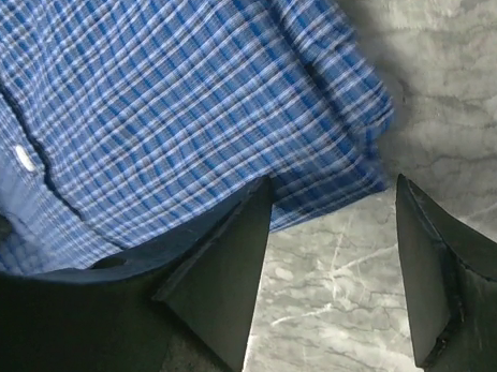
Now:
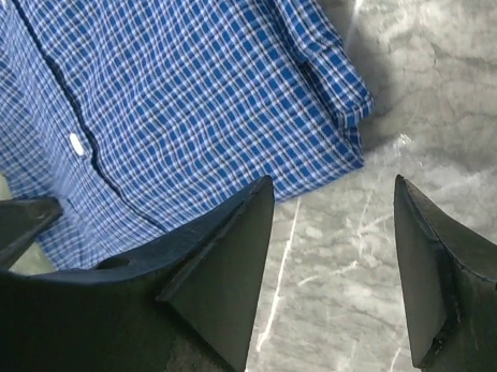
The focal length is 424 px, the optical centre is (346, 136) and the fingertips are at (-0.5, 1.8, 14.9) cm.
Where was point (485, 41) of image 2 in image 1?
[459, 78]
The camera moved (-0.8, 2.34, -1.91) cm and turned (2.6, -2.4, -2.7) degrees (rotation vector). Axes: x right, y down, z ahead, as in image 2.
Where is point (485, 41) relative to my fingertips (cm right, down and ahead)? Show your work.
Match in image 1: (459, 78)
Lens distortion: small
Without the rotation = (459, 78) rotated by (-2.6, 2.4, 2.7) degrees = (480, 103)
Parallax in y = 103 − 41 = 62 px
Pixels from centre = 103 − 136 = -33 px
Depth = (focal length × move down − pixels from centre × move ahead) / parallax = (424 × 2.34 − (-33) × (-1.91)) / 62 = (992.16 − 63.03) / 62 = 929.13 / 62 = 15.0 cm
Right of the camera = (x − centre x) × depth / focal length = (485 − 346) × 15.0 / 424 = 4.9 cm
Down from the camera = (y − centre y) × depth / focal length = (41 − 136) × 15.0 / 424 = -3.4 cm
From the fingertips = (right, down, depth) − fingertips = (4.9, -3.4, 15.0) − (-0.5, 1.8, 14.9) = (5.4, -5.2, 0.1) cm
Between the fingers? no
